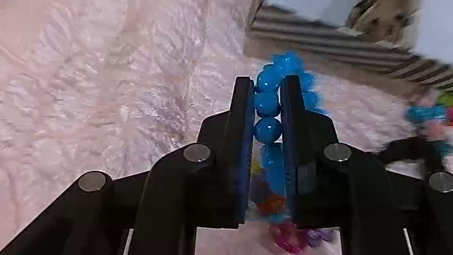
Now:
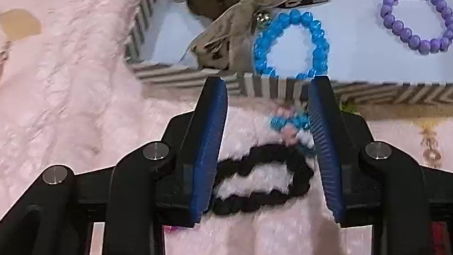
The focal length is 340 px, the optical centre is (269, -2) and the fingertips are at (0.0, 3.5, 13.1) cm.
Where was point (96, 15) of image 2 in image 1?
out of view
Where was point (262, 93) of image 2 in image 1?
[408, 75]
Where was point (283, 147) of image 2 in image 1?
[424, 144]
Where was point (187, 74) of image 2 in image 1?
[339, 40]
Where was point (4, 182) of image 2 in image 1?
[7, 169]
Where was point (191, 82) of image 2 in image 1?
[337, 49]
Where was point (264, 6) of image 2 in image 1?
out of view
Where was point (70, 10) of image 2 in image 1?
out of view
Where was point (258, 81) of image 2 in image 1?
[414, 60]
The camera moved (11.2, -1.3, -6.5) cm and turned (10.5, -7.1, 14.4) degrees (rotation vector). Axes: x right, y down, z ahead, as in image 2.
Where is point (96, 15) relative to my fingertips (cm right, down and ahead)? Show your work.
Match in image 1: out of view, so can't triangulate
Depth ≈ 25.9 cm
Right of the camera ≈ -14.5 cm
Down from the camera ≈ 1.4 cm
From the fingertips = (right, down, depth) − fingertips = (-14.5, 1.4, 25.9) − (0.0, 3.5, 13.1) = (-14.5, -2.1, 12.8) cm
Would the fingertips close on that exact spot? no
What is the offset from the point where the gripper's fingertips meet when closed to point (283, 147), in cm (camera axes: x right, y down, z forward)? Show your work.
Match in image 1: (424, 144)
Lens distortion: too large to triangulate
Depth ≈ 19.5 cm
Right of the camera ≈ 0.9 cm
Down from the camera ≈ 9.1 cm
From the fingertips = (right, down, depth) − fingertips = (0.9, 9.1, 19.5) − (0.0, 3.5, 13.1) = (0.9, 5.6, 6.4) cm
Would the fingertips close on that exact spot? no
